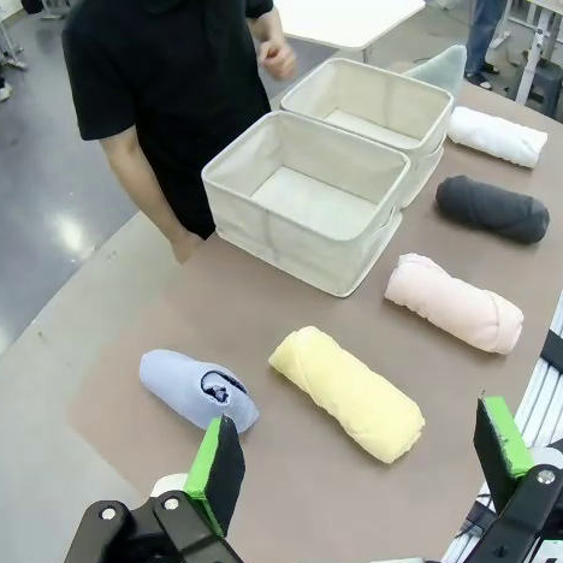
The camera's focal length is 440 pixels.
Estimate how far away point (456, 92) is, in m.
0.885
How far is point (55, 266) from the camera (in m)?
1.843
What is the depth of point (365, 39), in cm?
118.1
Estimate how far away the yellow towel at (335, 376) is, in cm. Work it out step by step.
Physical span ≈ 21.8 cm
Opposite edges: (289, 336), (412, 445)
Span in pixels = sqrt((412 - 289)^2 + (445 - 336)^2) = 164 px
Depth = focal length * physical span / span in pixels = 440 * 21.8 / 164 = 58.5 cm
